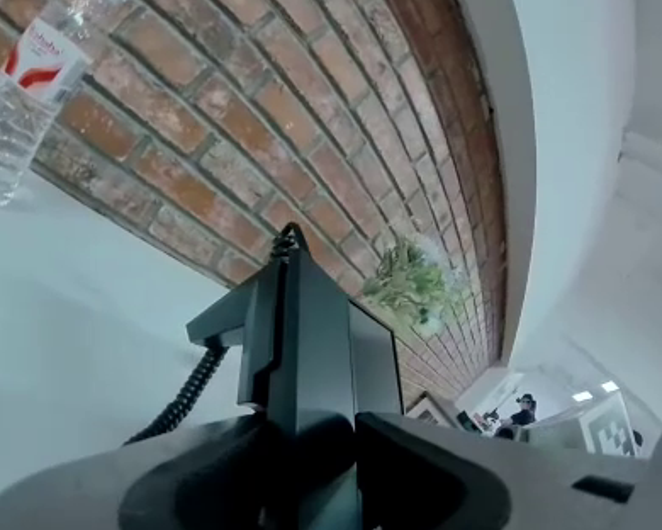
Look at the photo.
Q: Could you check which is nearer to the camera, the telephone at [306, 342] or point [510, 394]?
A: the telephone at [306, 342]
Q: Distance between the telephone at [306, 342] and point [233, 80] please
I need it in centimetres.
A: 36.3cm
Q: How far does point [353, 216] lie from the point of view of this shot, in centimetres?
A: 51.7cm
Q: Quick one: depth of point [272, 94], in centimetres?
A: 33.3cm
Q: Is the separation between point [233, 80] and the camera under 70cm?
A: yes
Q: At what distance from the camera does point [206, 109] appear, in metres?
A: 0.299m
